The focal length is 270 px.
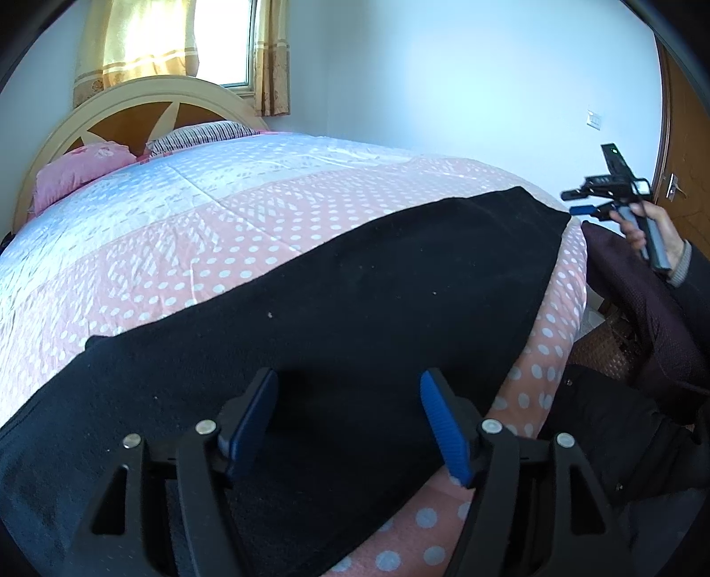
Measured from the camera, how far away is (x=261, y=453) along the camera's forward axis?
0.089m

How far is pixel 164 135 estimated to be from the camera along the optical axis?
1.173m

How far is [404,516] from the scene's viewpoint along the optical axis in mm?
80

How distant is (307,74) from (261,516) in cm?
245.7

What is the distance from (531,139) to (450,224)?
1.432 meters

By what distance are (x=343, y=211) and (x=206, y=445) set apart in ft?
0.892

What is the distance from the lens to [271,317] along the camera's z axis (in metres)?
0.144

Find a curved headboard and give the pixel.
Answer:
(146, 106)

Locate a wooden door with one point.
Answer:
(683,155)

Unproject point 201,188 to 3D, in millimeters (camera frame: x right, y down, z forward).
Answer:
(-270, -181, 405)

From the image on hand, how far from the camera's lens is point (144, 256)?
0.725 ft

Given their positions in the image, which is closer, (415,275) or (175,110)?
(415,275)

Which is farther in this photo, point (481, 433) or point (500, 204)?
point (500, 204)

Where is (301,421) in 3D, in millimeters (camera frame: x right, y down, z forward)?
(-22, 55, 102)

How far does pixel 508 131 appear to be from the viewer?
3.826 ft

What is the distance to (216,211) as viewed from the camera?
30.9 centimetres

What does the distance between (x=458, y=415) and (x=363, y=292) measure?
4.05 inches

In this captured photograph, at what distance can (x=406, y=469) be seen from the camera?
91 mm

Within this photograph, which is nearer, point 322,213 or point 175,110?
point 322,213
